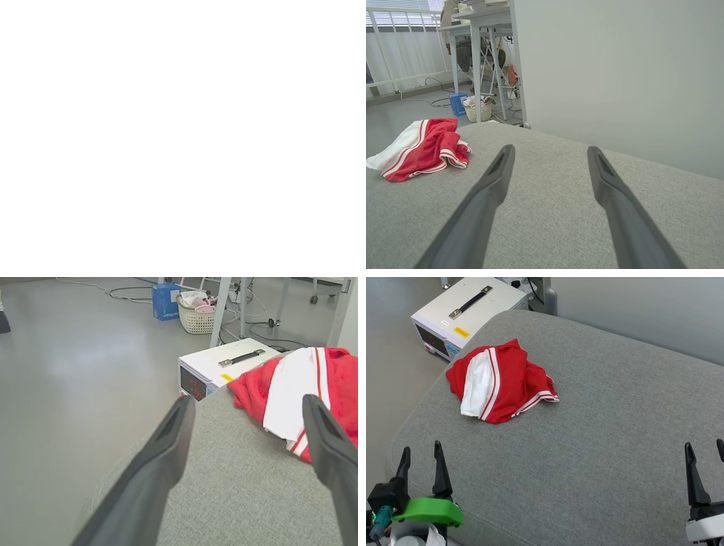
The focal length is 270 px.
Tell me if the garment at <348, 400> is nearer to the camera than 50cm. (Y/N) Y.
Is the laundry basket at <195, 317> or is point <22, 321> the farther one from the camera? Point <22, 321>.
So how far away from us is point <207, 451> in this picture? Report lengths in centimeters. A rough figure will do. 31cm.
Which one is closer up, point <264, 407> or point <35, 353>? Point <264, 407>.
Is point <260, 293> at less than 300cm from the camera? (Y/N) Y.
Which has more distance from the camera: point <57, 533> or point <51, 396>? Point <51, 396>.
